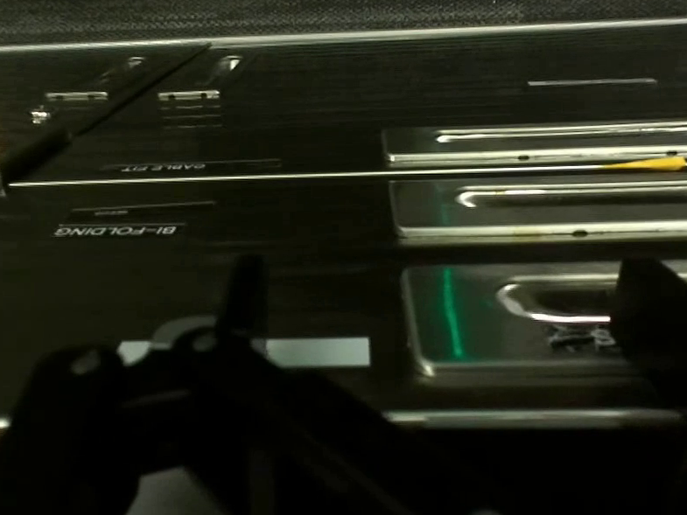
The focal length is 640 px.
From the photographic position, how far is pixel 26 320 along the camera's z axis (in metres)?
0.179

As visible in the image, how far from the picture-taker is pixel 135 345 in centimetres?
16.6

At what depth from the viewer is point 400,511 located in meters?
0.071

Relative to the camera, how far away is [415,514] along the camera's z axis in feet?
0.229

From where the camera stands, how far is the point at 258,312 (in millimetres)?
134

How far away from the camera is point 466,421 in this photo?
14.3 centimetres

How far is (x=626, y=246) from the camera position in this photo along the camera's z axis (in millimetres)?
209

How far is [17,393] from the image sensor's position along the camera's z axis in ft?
0.498

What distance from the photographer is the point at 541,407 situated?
0.146 metres
